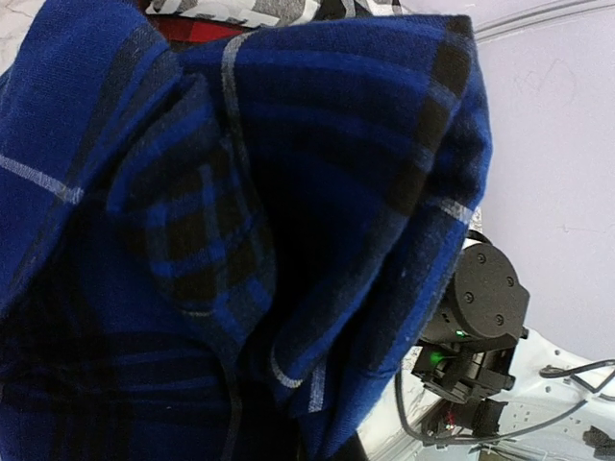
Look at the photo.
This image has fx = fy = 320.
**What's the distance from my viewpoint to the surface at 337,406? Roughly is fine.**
69 millimetres

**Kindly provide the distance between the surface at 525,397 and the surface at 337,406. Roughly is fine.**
232 millimetres

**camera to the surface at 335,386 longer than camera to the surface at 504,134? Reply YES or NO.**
NO

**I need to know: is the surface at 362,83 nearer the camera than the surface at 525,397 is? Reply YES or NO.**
YES

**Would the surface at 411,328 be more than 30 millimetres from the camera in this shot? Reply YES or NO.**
YES

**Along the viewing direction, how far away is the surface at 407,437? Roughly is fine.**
444 millimetres

